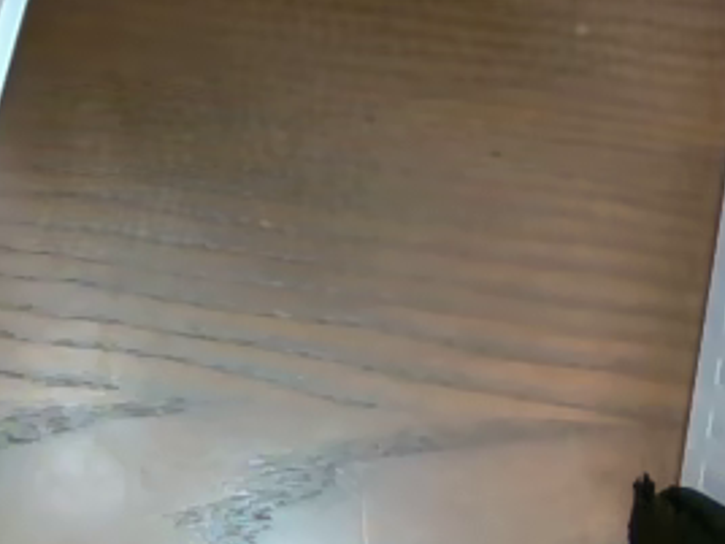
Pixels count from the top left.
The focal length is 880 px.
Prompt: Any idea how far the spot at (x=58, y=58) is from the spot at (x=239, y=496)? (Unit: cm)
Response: 11.9 centimeters

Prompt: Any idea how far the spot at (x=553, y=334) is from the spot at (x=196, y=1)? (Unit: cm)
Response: 12.2 centimeters

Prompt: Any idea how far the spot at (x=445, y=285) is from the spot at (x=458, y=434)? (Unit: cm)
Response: 3.9 centimeters

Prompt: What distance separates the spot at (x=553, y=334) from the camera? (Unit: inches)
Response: 9.3 inches

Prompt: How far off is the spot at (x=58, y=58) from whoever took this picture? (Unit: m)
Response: 0.198 meters

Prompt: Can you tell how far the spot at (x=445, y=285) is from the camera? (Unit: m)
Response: 0.227 meters

